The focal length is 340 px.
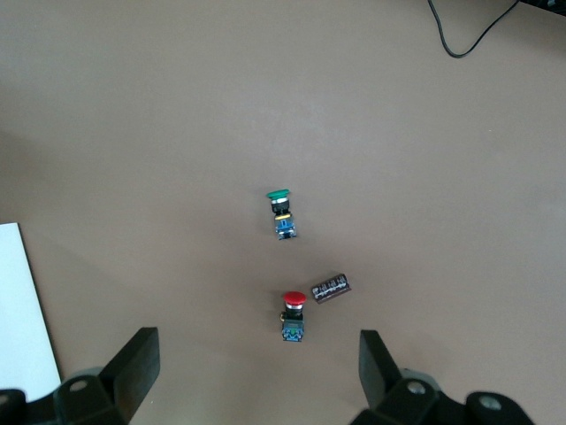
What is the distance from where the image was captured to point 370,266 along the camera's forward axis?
585 mm

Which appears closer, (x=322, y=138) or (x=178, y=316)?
(x=322, y=138)

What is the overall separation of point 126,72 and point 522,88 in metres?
0.646

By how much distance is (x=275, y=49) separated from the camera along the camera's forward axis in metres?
0.551

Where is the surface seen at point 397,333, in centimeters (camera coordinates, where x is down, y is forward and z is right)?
(20.9, 59.6, 19.7)

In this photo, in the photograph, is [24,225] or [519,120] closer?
[519,120]

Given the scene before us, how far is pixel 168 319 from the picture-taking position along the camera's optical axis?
1.999 feet

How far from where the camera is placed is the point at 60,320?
61.7 cm

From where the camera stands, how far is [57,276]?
1.996ft

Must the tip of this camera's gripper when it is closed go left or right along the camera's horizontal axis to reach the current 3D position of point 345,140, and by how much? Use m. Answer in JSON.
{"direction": "right", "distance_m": 0.110}

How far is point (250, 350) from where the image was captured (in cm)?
60.9

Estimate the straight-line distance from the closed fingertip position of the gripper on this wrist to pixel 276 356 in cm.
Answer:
48.6

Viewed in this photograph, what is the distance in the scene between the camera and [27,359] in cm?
55.9

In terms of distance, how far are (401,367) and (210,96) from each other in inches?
22.49

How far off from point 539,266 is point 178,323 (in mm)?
632

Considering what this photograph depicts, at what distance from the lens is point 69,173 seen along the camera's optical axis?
0.587 meters

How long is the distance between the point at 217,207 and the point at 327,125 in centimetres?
23.0

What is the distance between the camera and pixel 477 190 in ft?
1.852

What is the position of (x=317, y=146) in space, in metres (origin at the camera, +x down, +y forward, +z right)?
(-0.111, 0.566, 0.054)

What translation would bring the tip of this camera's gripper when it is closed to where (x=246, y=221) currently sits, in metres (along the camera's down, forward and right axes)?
(-0.046, 0.421, -0.055)

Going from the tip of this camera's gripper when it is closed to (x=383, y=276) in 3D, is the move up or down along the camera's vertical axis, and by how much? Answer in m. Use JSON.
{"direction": "down", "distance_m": 0.048}

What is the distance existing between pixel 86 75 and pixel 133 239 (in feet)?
0.937

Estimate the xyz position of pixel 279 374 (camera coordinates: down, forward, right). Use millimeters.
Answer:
(288, 612, -11)

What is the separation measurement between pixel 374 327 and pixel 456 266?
0.575 ft

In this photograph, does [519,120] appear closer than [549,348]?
Yes
